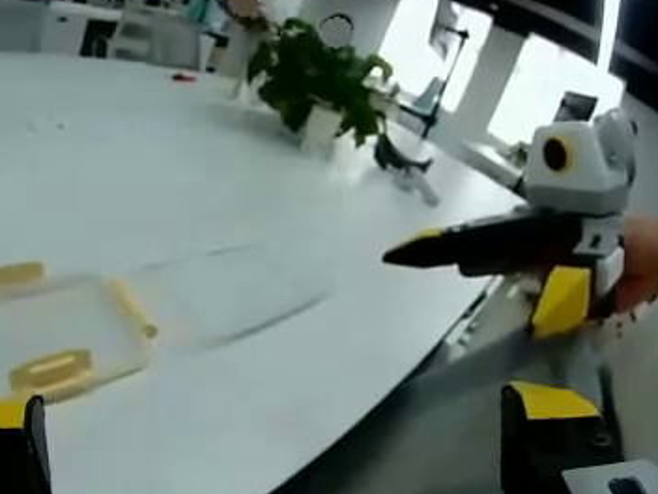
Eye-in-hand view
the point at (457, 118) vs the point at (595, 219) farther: The point at (457, 118).
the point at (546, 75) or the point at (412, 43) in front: The point at (546, 75).
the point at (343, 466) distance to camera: 11.1in.
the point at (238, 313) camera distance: 14.2in.
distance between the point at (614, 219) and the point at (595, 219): 0.6in.
